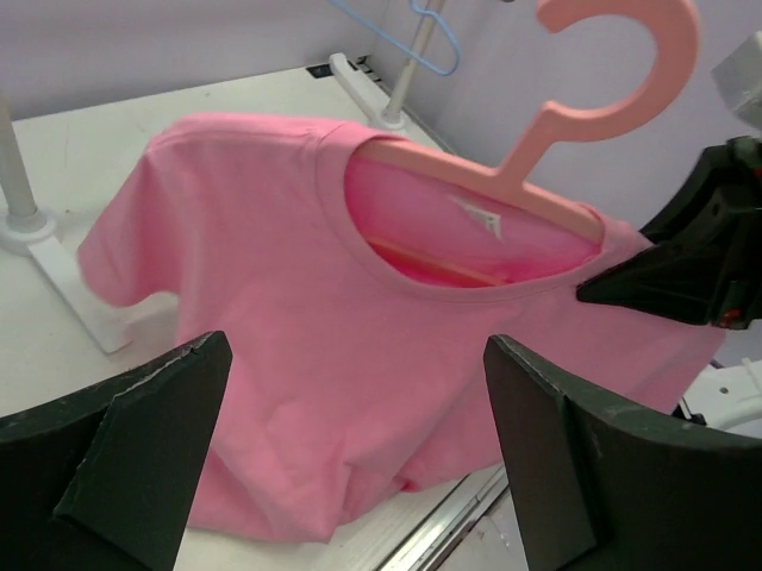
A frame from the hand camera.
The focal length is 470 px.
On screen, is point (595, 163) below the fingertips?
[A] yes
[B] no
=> [B]
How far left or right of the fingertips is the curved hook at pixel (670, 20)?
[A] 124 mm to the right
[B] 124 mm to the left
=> [A]
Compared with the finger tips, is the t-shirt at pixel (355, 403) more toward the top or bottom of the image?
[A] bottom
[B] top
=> [A]
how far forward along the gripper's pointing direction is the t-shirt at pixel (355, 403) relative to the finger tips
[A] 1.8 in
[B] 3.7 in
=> [B]
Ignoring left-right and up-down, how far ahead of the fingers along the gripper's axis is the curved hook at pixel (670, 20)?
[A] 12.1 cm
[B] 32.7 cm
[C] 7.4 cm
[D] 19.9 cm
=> [A]
